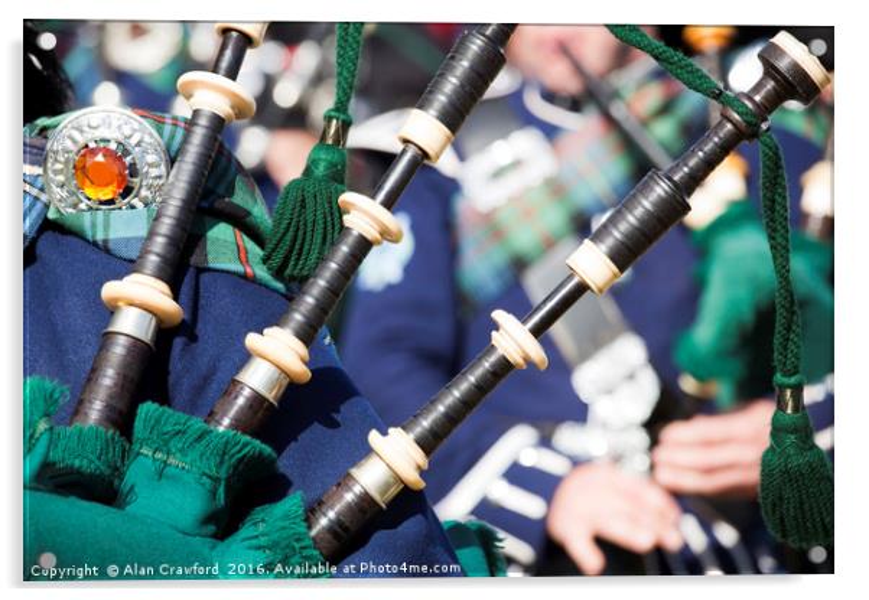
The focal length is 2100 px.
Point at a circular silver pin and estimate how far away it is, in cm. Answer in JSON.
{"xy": [104, 162], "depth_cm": 142.0}
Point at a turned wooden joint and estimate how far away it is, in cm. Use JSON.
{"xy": [143, 297], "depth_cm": 134.3}
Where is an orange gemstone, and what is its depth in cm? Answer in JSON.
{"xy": [100, 173], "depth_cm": 142.0}
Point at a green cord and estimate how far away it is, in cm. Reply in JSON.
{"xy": [767, 195], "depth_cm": 152.6}
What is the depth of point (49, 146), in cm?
143.0
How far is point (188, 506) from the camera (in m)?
1.319
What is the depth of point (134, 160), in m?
1.421
